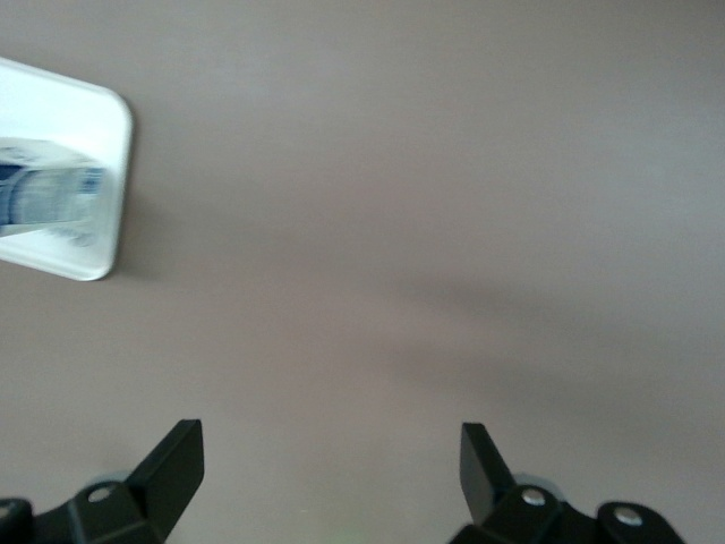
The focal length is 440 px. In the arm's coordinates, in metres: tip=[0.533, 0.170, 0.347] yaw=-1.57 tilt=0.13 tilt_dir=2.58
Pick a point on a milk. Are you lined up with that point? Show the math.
Milk: at (45, 196)
Spot straight below the gripper: (373, 257)
Error right in the picture ≈ -0.319 m
Error up in the picture ≈ 0.078 m
Picture right, in the arm's axes = (cos(yaw), sin(yaw)) = (cos(-1.57), sin(-1.57)) = (0.001, -1.000)
Picture up, in the arm's axes = (-sin(yaw), cos(yaw)) = (1.000, 0.001)
Move = error right * picture right + error up * picture up = -0.319 * (0.001, -1.000) + 0.078 * (1.000, 0.001) = (0.078, 0.319) m
Goal = tip + move = (0.533, 0.170) + (0.078, 0.319) = (0.611, 0.489) m
Distance to move = sqrt(0.078^2 + 0.319^2) = 0.328 m
Lined up (within 0.02 m)? 0.328 >= 0.02, so no
